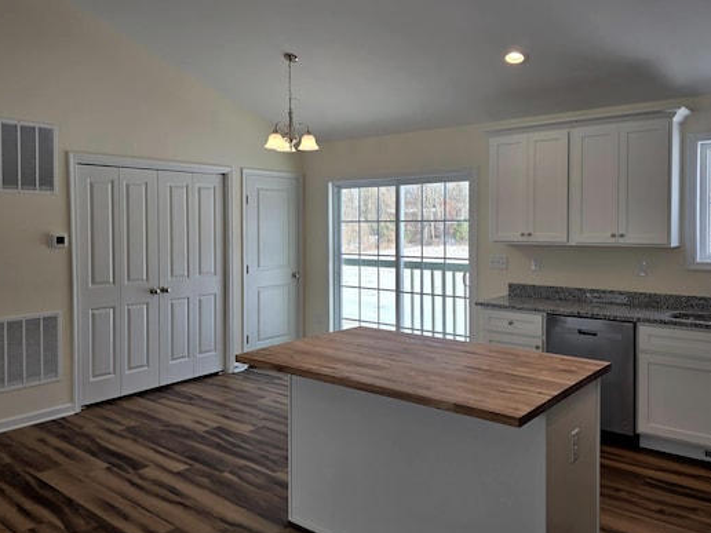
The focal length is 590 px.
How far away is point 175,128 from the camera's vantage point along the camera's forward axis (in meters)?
5.24

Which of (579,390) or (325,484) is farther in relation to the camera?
(325,484)

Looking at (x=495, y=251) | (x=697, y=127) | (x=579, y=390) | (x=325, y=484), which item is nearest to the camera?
(x=579, y=390)

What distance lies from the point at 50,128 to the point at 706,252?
193 inches

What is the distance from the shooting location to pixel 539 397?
212cm

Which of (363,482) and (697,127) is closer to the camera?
(363,482)

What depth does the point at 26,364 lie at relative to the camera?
4361 mm

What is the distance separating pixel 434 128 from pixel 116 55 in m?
2.84

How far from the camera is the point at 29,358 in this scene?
4371mm

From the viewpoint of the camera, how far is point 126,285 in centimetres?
499

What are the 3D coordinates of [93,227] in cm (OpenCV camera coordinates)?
(-214, -32, 473)

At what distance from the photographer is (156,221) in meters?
5.16

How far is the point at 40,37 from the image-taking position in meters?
4.27

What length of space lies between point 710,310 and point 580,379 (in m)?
2.38

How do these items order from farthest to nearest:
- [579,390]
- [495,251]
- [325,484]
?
[495,251] → [325,484] → [579,390]

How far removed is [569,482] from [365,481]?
87 cm

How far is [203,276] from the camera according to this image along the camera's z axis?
18.4ft

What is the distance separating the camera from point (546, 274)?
4878 mm

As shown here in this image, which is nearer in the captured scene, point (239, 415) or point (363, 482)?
point (363, 482)

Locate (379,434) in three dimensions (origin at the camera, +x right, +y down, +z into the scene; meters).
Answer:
(0.11, 0.74, 2.61)

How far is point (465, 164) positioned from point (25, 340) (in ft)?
12.7

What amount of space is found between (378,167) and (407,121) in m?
0.65

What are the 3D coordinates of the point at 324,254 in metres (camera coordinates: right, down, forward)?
(-0.34, -0.14, 6.42)
